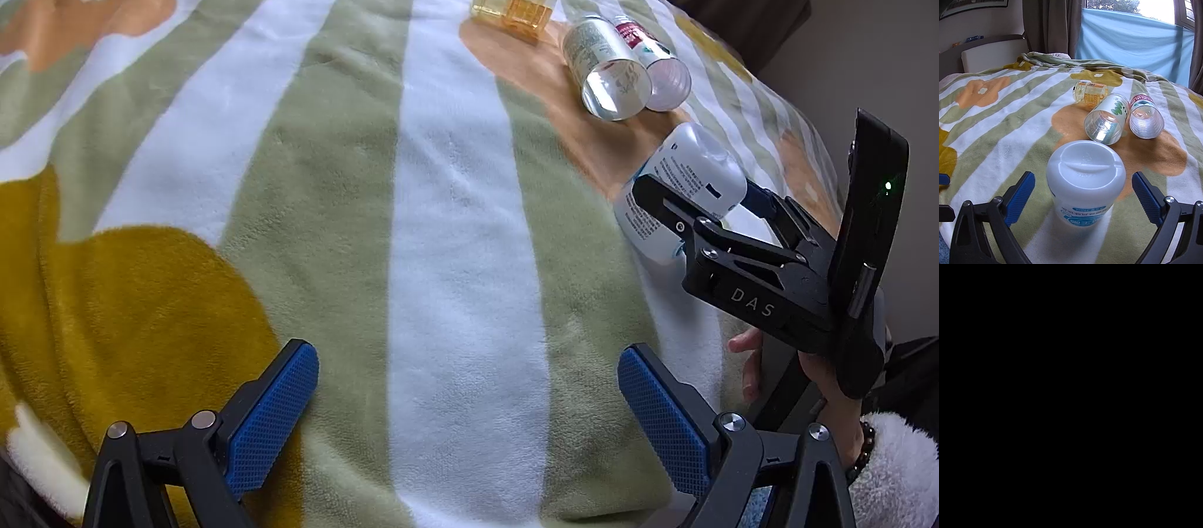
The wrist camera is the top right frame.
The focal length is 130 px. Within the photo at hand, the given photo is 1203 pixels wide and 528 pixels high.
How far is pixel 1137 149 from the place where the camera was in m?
0.173

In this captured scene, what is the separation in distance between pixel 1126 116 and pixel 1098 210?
0.529 ft

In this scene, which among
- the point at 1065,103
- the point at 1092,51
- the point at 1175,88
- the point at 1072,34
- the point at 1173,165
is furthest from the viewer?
the point at 1092,51

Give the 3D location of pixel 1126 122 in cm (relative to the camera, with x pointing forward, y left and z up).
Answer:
(21.5, -10.2, 1.9)

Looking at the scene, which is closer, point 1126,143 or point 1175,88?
point 1126,143

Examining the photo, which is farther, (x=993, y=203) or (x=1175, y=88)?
(x=1175, y=88)

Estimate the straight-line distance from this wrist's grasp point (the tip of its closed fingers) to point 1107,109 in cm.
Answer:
9.4

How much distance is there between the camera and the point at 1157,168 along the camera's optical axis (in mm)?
141

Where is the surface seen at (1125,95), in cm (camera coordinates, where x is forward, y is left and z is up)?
(35.9, -17.0, 12.0)

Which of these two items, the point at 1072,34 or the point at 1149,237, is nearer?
the point at 1149,237

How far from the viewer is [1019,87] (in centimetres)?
43.5

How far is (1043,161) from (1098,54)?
3.545ft

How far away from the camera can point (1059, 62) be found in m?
0.673

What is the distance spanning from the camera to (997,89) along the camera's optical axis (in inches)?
16.39

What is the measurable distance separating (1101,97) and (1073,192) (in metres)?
0.244

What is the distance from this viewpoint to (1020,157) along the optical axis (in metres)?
0.174

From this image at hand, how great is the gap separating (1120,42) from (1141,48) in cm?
18.4

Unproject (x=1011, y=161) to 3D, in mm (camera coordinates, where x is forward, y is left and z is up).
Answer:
(168, 90, -42)

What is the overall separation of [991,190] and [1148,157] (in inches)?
9.04

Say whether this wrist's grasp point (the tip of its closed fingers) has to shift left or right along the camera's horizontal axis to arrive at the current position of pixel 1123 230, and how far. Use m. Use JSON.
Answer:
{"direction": "right", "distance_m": 0.037}

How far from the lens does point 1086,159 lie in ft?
0.279

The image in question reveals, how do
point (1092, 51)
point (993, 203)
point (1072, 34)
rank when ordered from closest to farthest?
1. point (993, 203)
2. point (1072, 34)
3. point (1092, 51)

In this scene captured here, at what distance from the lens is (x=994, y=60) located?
69.9 cm

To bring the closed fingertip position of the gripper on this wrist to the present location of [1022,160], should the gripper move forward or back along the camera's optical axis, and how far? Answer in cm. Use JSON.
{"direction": "forward", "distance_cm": 4.3}

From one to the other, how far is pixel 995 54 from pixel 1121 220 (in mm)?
1114

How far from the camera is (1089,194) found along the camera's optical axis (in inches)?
2.56

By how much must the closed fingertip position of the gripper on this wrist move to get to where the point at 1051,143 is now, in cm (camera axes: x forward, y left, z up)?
(6.6, 4.3, 2.6)
